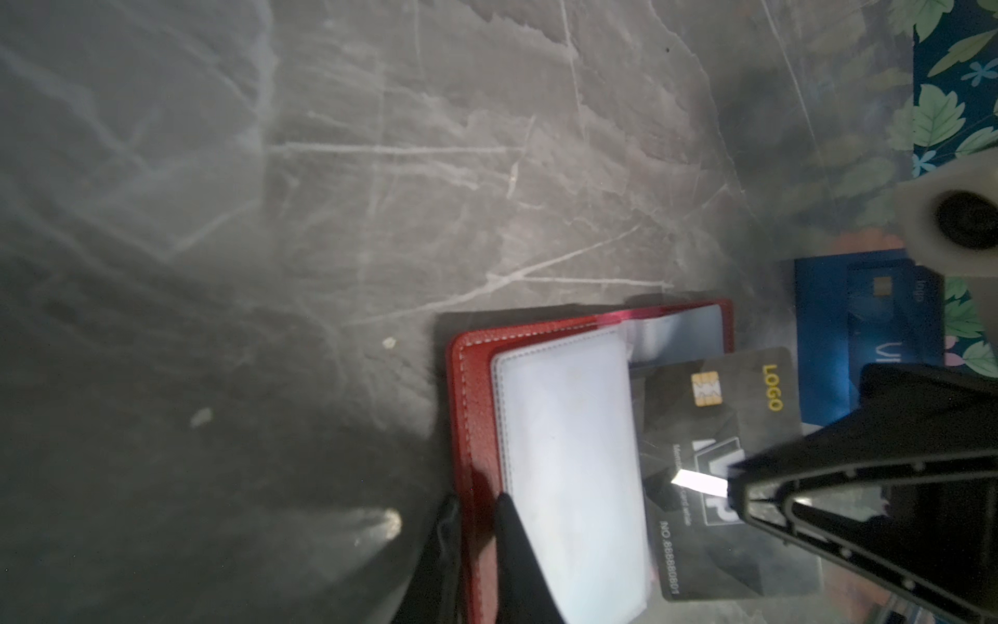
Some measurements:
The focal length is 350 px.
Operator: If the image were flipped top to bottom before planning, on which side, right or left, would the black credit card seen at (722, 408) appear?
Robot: right
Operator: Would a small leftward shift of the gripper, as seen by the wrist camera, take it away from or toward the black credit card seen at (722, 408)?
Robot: away from
